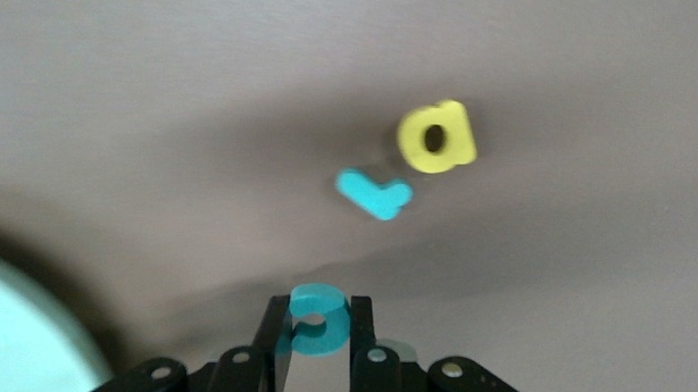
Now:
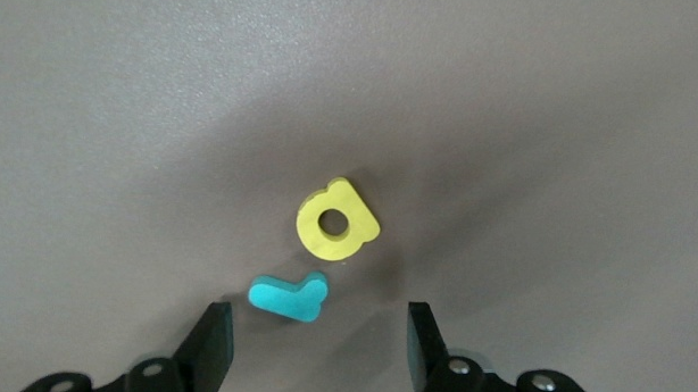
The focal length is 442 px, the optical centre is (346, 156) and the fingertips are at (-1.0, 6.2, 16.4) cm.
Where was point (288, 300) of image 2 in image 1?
[371, 195]
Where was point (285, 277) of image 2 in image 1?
[374, 175]
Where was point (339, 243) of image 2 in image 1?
[434, 158]
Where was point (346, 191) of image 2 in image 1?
[456, 113]
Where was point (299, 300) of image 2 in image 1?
[381, 198]
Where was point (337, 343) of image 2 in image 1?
[404, 246]
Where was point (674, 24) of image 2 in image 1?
out of view
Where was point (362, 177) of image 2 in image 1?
[472, 106]
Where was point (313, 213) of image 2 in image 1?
[418, 123]
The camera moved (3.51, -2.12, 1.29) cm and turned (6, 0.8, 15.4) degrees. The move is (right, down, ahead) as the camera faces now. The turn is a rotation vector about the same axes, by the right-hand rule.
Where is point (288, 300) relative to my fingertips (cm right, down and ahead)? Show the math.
Same point in image 1: (371, 195)
Lens distortion: small
Corrected for the turn = (371, 195) rotated by (-6, -0.8, -15.4) degrees = (381, 234)
Shift in x = 381 − 288 = 93 px
Pixels from centre = 381 − 346 = 35 px
Depth = (focal length × move right − pixels from centre × move ahead) / shift = (442 × 3.51 − 35 × 1.29) / 93 = (1551.42 − 45.15) / 93 = 1506.27 / 93 = 16.2 cm
Right of the camera = (x − centre x) × depth / focal length = (288 − 346) × 16.2 / 442 = -2.1 cm
Down from the camera = (y − centre y) × depth / focal length = (300 − 156) × 16.2 / 442 = 5.3 cm
Offset = (right, down, depth) − fingertips = (-2.1, 5.3, 16.2) − (-1.0, 6.2, 16.4) = (-1.1, -0.9, -0.2) cm
Between the fingers? yes
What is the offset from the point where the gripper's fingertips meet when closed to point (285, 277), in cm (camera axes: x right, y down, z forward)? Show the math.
Same point in image 1: (374, 175)
Lens distortion: small
Corrected for the turn = (374, 175) rotated by (-6, -0.8, -15.4) degrees = (378, 214)
Shift in x = 378 − 285 = 93 px
Pixels from centre = 378 − 346 = 32 px
Depth = (focal length × move right − pixels from centre × move ahead) / shift = (442 × 3.51 − 32 × 1.29) / 93 = (1551.42 − 41.28) / 93 = 1510.14 / 93 = 16.2 cm
Right of the camera = (x − centre x) × depth / focal length = (285 − 346) × 16.2 / 442 = -2.2 cm
Down from the camera = (y − centre y) × depth / focal length = (277 − 156) × 16.2 / 442 = 4.4 cm
Offset = (right, down, depth) − fingertips = (-2.2, 4.4, 16.2) − (-1.0, 6.2, 16.4) = (-1.2, -1.8, -0.2) cm
Between the fingers? maybe
